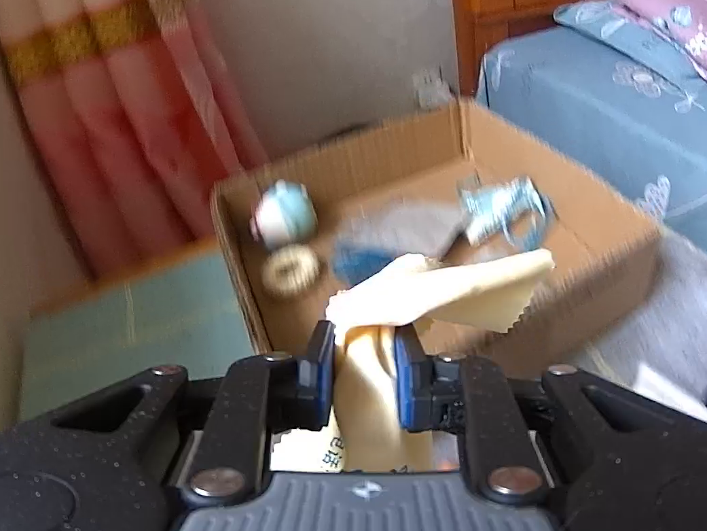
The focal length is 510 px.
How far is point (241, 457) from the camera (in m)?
0.065
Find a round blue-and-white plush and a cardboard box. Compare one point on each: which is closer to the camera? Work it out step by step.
Round blue-and-white plush: at (286, 220), depth ≈ 40.9 cm
Cardboard box: at (609, 272), depth ≈ 27.2 cm
Depths: 27.2 < 40.9
Answer: cardboard box
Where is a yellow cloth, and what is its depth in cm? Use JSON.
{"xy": [439, 290], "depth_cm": 14.3}
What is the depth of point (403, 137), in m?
0.467
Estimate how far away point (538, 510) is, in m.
0.055
